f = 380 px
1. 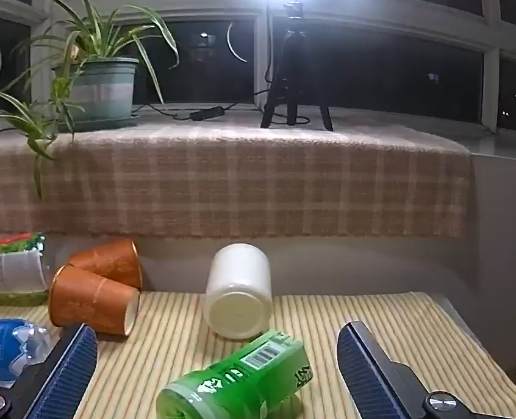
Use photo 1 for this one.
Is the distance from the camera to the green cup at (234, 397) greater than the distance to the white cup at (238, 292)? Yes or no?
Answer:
no
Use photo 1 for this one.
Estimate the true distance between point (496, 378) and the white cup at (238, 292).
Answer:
around 28.4 centimetres
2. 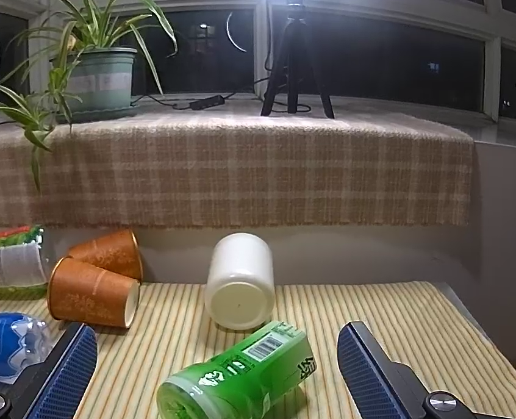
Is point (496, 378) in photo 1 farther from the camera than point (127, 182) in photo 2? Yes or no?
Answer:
no
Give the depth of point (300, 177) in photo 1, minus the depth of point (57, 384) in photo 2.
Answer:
38.5 centimetres
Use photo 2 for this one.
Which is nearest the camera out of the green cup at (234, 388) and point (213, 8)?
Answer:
the green cup at (234, 388)
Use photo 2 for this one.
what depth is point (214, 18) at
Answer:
around 109.5 centimetres
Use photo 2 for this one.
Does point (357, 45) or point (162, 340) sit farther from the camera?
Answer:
point (357, 45)
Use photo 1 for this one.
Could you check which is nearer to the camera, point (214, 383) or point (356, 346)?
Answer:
point (356, 346)
